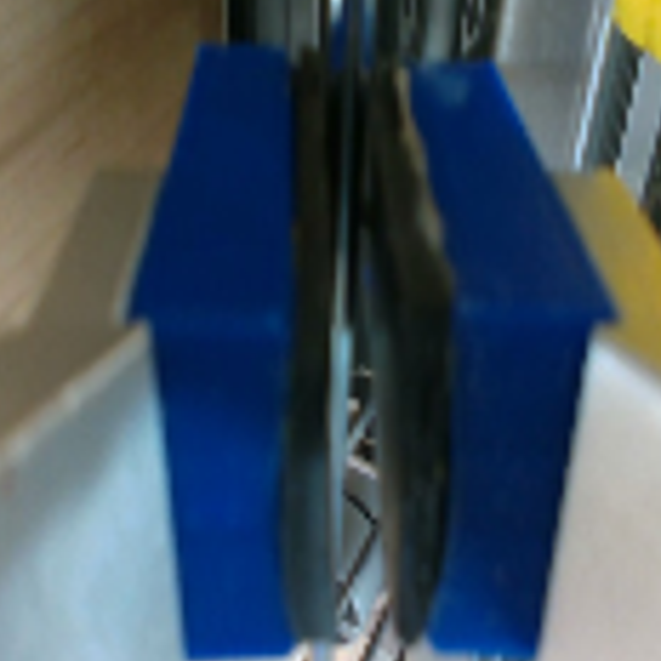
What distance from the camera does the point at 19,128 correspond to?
0.485 feet

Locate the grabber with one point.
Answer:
(361, 367)

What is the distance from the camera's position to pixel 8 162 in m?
0.148

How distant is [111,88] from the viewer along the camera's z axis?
6.40 inches

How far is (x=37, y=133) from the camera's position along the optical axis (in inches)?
5.94

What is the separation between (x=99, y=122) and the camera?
162 millimetres

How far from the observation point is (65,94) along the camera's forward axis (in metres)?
0.153

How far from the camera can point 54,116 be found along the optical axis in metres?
0.153

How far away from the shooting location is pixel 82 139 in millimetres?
160
